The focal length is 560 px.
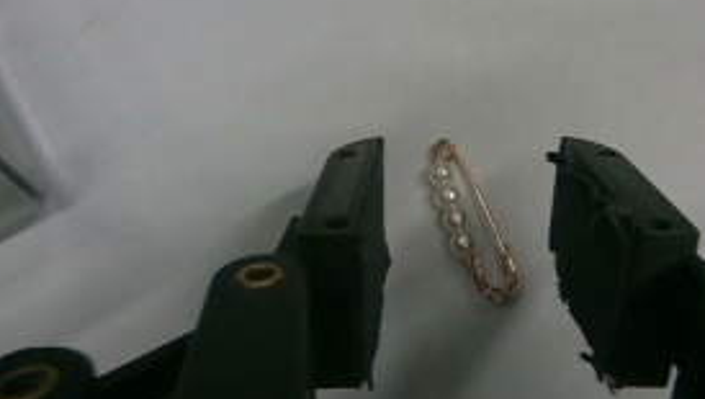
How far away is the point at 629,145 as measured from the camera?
129 millimetres

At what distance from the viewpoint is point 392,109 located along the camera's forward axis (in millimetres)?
133

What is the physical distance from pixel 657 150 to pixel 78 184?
0.13 metres

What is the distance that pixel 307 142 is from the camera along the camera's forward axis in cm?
13.0

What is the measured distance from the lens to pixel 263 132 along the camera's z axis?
0.429 feet

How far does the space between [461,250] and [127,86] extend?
0.09 meters

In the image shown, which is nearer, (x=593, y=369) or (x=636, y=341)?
(x=636, y=341)

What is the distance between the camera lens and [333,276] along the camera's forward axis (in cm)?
7.5

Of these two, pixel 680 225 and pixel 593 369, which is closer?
pixel 680 225

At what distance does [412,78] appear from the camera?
0.448 ft

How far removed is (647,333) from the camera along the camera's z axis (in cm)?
7.2

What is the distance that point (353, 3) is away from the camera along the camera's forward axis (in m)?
0.15

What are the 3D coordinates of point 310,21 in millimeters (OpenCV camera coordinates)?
(-11, -46, 144)

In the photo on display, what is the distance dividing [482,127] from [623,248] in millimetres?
65

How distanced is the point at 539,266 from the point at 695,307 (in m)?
0.05

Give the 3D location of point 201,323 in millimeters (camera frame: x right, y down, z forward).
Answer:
(-16, 13, 65)

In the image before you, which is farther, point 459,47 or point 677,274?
point 459,47

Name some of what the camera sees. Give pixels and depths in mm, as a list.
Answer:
- pin (474,220): 122 mm
- bench (672,11): 145 mm
